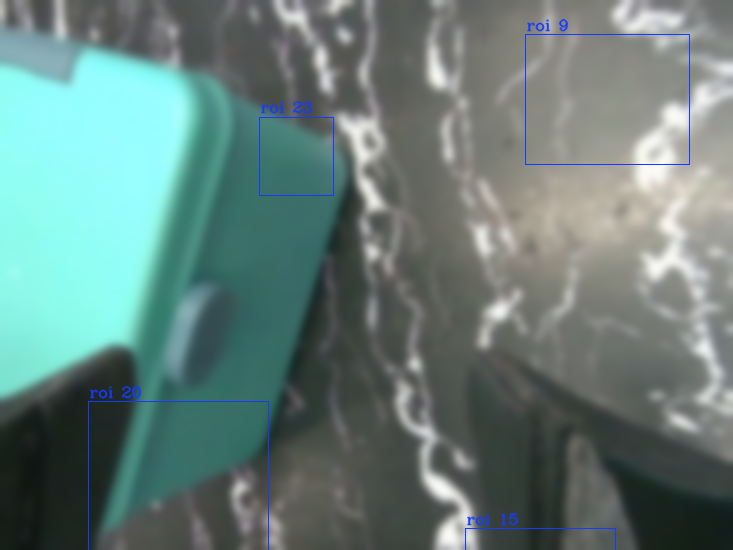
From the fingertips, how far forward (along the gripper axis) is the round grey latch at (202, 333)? 3.1 inches
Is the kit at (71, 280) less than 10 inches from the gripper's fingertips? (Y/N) Y
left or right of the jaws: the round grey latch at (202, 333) left
